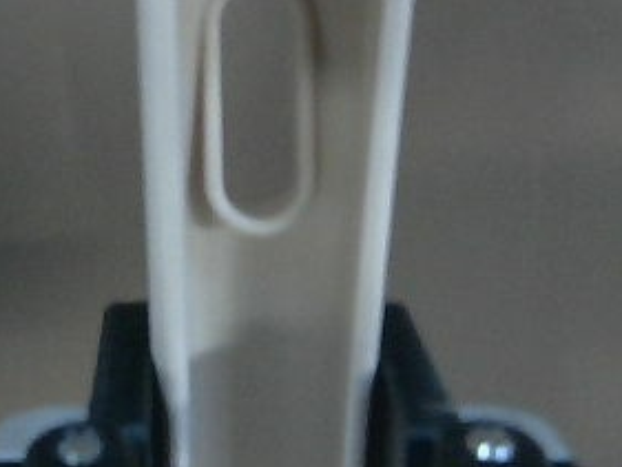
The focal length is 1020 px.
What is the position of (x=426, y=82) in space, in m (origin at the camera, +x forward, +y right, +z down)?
(0.219, 0.024, -0.032)

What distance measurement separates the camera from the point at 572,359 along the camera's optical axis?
0.245m

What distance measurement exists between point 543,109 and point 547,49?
0.013 meters

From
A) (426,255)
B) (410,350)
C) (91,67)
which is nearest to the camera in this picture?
(410,350)

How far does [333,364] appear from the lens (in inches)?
6.22

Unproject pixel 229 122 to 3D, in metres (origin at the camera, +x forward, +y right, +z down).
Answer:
(0.218, -0.017, -0.024)

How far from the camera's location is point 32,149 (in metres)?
0.217

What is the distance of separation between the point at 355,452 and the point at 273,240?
3.3cm

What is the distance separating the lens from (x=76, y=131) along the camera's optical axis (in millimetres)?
216

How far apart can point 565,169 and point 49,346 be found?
0.121 m

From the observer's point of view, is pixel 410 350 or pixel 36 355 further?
pixel 36 355

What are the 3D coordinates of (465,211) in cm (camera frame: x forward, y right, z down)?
(23.0, 3.3, -0.5)

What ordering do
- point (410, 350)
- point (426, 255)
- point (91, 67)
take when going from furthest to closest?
point (426, 255)
point (91, 67)
point (410, 350)

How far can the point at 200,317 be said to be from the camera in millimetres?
159

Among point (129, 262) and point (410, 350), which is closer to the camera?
point (410, 350)

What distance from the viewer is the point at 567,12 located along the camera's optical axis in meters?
0.216

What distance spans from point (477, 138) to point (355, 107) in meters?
0.078

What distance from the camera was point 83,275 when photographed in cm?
22.8

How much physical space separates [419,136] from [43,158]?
8.1cm

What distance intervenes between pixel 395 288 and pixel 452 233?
0.058 feet

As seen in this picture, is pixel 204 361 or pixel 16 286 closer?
pixel 204 361

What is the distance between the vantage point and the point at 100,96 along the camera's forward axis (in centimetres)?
21.4

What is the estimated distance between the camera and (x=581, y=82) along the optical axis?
0.727 ft
